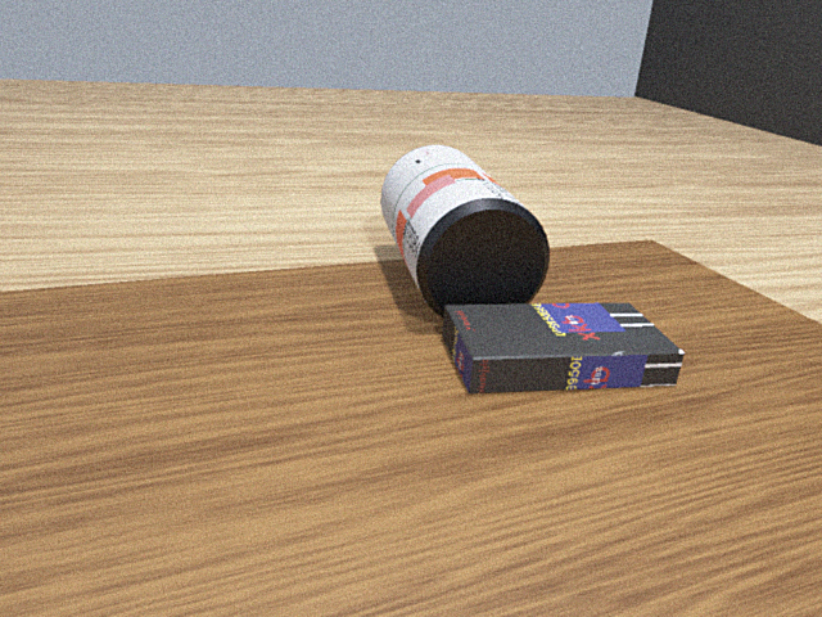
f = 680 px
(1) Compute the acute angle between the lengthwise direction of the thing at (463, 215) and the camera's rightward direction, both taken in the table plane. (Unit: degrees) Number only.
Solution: 79
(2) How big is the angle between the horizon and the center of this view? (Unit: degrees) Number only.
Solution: 25
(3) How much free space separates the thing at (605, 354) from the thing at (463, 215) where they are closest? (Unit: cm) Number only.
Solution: 0.6
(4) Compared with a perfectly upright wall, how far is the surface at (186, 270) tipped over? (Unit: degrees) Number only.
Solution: 90
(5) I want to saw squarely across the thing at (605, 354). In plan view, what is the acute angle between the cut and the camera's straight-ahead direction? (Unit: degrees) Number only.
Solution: 10
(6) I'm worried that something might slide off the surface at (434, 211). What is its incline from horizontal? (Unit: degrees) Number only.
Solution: 46
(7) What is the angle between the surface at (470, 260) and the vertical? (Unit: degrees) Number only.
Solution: 0
